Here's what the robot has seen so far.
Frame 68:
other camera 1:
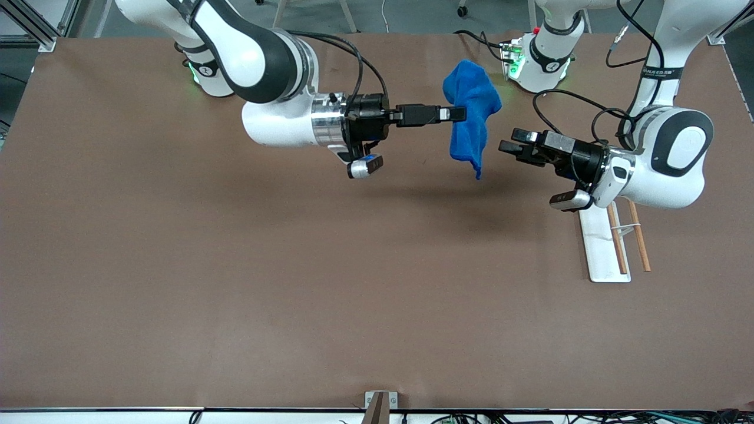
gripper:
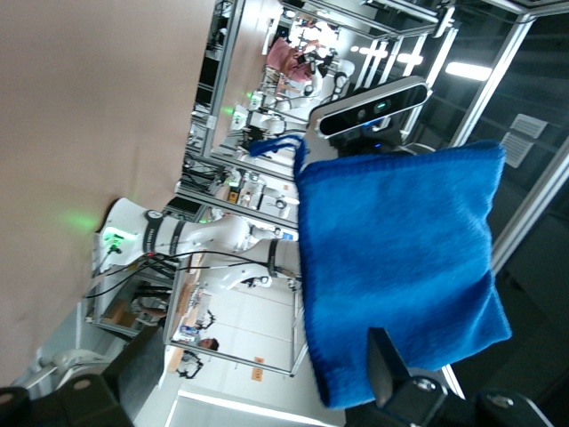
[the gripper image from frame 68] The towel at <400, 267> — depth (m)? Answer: Approx. 0.202 m
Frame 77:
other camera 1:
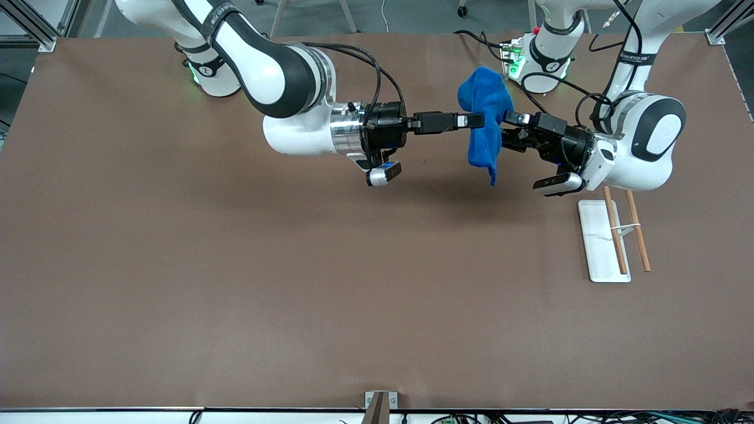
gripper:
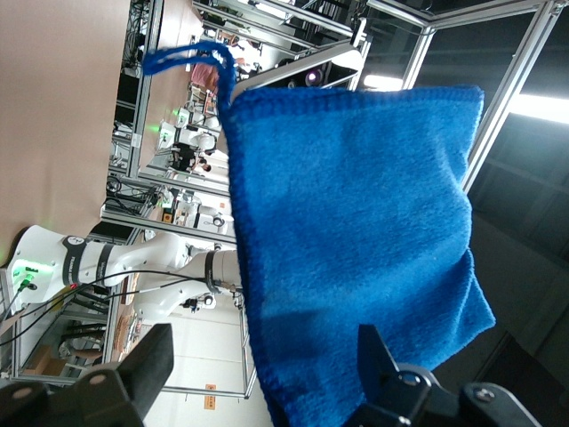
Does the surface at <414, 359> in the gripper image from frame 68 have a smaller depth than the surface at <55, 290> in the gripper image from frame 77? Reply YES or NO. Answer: YES
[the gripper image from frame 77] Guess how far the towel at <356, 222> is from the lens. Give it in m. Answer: Approx. 0.153 m
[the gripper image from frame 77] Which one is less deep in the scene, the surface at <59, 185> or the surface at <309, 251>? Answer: The surface at <309, 251>
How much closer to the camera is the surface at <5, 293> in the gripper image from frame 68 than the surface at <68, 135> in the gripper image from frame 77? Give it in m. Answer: 0.365 m
